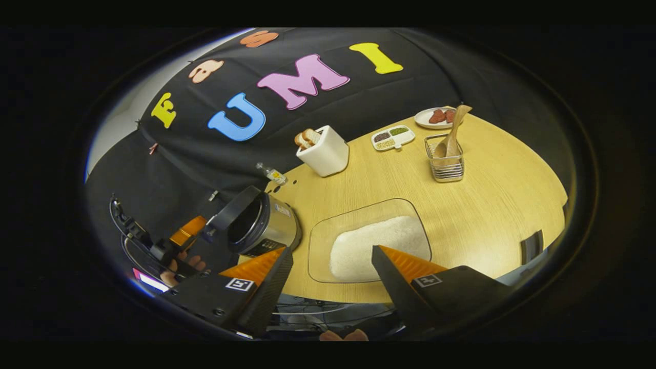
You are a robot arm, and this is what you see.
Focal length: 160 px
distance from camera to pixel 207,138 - 65.9 centimeters.
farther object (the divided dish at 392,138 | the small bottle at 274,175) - The small bottle.
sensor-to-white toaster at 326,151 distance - 52.0 centimeters.
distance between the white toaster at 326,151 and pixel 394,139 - 26.8 centimeters.
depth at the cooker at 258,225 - 36.7 centimeters.
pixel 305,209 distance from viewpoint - 59.2 centimeters.
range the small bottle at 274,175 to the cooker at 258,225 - 48.3 centimeters.
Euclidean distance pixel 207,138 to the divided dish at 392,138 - 103.8 centimeters.
